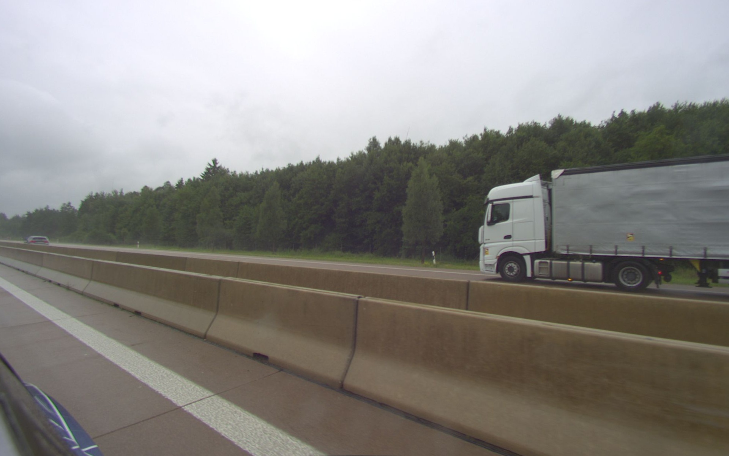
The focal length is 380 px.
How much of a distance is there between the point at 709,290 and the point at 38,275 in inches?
658

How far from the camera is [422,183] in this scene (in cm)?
3698

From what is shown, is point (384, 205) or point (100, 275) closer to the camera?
point (100, 275)

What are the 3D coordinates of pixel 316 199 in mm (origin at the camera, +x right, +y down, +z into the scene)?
(-7071, -4408, 63323)

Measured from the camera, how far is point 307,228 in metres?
61.2

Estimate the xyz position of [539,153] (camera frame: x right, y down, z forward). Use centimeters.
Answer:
(2108, -827, 4414)

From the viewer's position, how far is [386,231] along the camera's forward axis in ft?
166

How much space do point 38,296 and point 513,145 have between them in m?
48.3

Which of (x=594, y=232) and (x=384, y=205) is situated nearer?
(x=594, y=232)

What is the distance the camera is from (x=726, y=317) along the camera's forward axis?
11.7 feet

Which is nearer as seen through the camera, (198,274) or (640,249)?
(198,274)

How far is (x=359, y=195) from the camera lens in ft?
185

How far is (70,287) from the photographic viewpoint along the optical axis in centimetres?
975

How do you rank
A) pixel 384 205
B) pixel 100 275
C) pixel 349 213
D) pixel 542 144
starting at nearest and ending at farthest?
pixel 100 275 < pixel 542 144 < pixel 384 205 < pixel 349 213

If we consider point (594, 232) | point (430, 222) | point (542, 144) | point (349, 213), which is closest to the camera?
point (594, 232)

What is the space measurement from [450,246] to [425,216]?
8852mm

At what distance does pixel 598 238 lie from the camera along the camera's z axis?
493 inches

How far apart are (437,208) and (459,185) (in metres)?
10.6

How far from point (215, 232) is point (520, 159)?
4965 centimetres

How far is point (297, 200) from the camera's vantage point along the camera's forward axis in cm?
6704

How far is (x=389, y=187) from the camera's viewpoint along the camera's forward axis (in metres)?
50.8

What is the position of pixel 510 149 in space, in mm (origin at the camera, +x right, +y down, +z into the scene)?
(19020, -9333, 47361)

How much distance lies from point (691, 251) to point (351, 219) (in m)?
48.6
